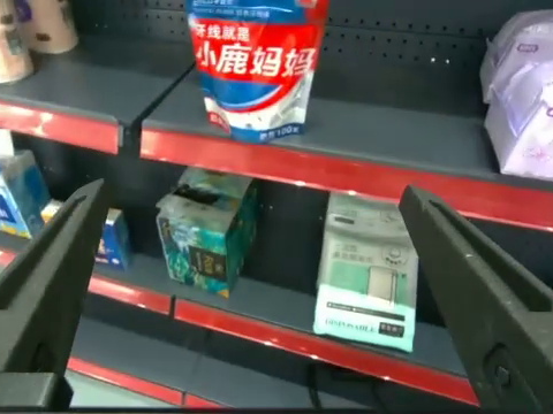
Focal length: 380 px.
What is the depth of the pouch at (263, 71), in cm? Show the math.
Physical size: about 12.8 cm
Edges: (199, 71), (313, 71)
Apparent size = 313 - 199 = 114 px
Distance from the camera = focal length * physical size / apparent size = 380 * 12.8 / 114 = 42.7 cm
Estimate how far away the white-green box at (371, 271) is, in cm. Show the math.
Physical size: about 17.6 cm
Edges: (319, 265), (417, 277)
Apparent size = sqrt((417 - 319)^2 + (277 - 265)^2) = 99 px
Distance from the camera = focal length * physical size / apparent size = 380 * 17.6 / 99 = 67.6 cm
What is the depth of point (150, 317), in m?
1.07
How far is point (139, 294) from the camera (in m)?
0.75
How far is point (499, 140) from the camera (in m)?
0.41
